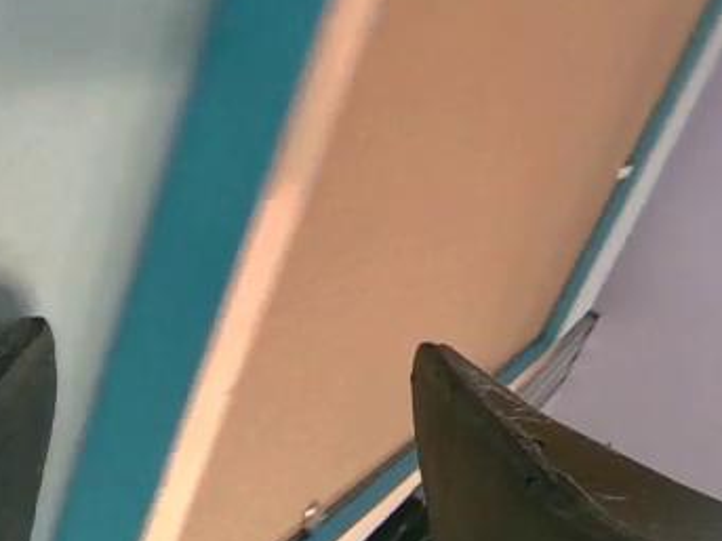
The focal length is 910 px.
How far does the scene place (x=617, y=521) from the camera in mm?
78

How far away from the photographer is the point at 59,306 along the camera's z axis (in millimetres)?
147

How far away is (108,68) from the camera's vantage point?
0.423 feet

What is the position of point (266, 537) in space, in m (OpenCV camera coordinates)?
(-0.032, 0.087, 0.293)

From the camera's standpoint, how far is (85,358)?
0.162 metres

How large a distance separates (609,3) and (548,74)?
5.0 centimetres

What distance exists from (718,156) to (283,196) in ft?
2.360

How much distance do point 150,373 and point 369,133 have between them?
0.080 meters

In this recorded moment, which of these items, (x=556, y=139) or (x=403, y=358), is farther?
(x=556, y=139)

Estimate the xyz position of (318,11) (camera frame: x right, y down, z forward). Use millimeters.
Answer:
(-7, -41, 141)

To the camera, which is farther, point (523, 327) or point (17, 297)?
point (523, 327)

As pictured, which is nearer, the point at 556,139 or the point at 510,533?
the point at 510,533

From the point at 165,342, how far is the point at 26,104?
0.060 meters

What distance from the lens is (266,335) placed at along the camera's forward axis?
21.6 cm

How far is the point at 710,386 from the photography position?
86.5cm

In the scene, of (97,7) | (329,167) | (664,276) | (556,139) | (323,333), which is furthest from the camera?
(664,276)

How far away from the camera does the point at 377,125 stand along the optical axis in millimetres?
215

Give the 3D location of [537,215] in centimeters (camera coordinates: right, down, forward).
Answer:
(7.8, -2.5, 42.2)

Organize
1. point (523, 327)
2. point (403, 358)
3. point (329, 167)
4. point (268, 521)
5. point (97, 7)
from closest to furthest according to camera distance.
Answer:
1. point (97, 7)
2. point (329, 167)
3. point (268, 521)
4. point (403, 358)
5. point (523, 327)

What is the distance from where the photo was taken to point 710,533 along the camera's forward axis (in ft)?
0.243

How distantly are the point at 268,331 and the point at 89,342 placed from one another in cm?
6.3

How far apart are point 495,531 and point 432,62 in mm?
150

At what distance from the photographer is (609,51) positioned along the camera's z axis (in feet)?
1.288
